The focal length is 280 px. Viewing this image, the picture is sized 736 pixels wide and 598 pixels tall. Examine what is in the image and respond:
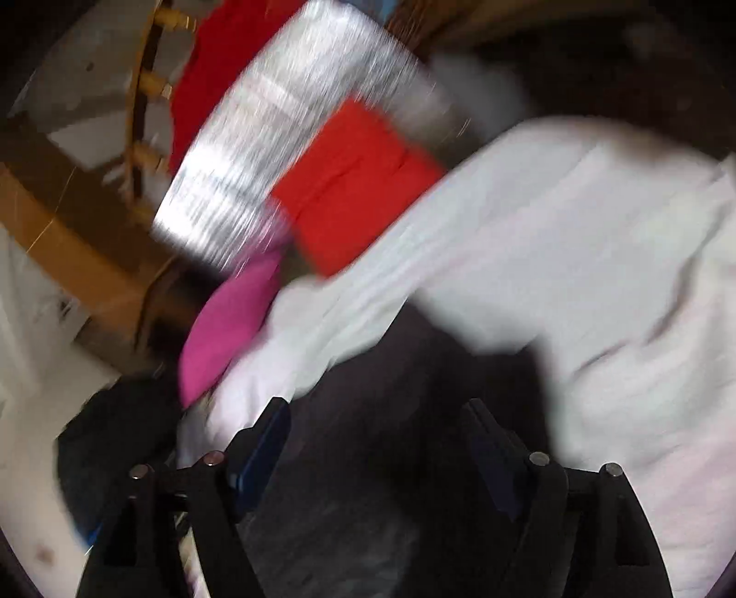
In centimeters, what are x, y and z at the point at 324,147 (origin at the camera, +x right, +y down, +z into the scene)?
(-12.5, -46.6, 63.6)

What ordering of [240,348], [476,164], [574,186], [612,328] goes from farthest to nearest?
[240,348]
[476,164]
[574,186]
[612,328]

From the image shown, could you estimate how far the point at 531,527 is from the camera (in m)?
0.04

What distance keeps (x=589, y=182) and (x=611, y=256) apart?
0.11 metres

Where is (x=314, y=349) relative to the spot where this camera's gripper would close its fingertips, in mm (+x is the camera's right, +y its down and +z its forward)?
(-103, 9, 361)

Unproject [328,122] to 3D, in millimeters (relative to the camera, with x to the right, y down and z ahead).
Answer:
(-120, -548, 618)

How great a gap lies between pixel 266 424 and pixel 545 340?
0.646 feet

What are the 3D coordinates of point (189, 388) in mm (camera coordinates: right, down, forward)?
(-492, 173, 631)

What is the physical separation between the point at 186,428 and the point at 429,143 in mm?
1061

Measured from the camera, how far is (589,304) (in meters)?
0.17

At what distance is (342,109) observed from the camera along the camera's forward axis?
0.59m

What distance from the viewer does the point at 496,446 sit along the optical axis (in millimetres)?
78

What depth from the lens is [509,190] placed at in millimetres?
311

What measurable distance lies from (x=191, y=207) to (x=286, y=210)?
1.209 feet

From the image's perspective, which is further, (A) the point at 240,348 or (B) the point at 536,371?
(A) the point at 240,348

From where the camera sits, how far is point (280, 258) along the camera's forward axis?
30.85 inches

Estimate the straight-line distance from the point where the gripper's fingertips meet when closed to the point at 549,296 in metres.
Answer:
0.17

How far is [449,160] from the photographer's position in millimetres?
704

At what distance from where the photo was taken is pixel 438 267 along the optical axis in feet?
1.11

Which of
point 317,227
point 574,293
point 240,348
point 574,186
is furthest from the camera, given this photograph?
point 317,227

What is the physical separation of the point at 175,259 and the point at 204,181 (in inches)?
13.19

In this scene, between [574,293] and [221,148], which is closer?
[574,293]

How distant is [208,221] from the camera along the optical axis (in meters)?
0.79

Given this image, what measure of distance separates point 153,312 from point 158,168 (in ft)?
1.72

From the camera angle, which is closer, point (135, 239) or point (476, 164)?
point (476, 164)

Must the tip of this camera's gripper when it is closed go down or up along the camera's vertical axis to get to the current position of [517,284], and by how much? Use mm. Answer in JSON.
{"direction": "up", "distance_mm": 73}

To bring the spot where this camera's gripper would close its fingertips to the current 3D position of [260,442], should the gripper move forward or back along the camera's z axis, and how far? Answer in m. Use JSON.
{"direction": "back", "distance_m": 0.047}
